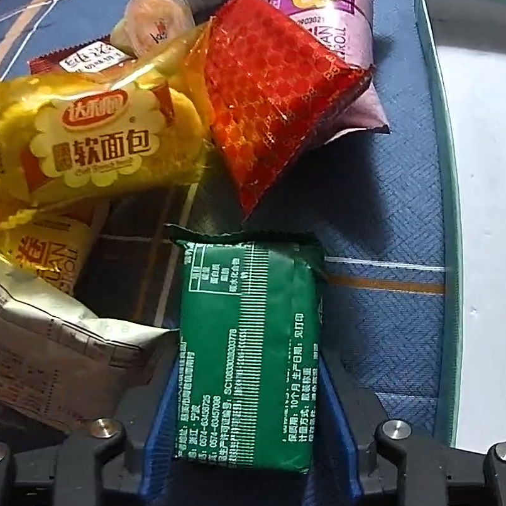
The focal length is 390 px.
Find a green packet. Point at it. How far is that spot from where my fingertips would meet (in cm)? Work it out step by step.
Where the fingertips would meet: at (247, 360), depth ~ 12.9 cm
Green packet: at (250, 320), depth ~ 10.9 cm
Ahead = object depth - fingertip depth = 10.9 - 12.9 = -2.0 cm
Right of the fingertips ~ 0.1 cm
Down from the fingertips ~ -1.7 cm
Total distance = sqrt(ahead**2 + right**2 + down**2) = sqrt((-2.0)**2 + 0.1**2 + (-1.7)**2) = 2.6 cm
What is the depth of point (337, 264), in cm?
13.4
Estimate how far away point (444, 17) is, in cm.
15.5
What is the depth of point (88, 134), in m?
0.103
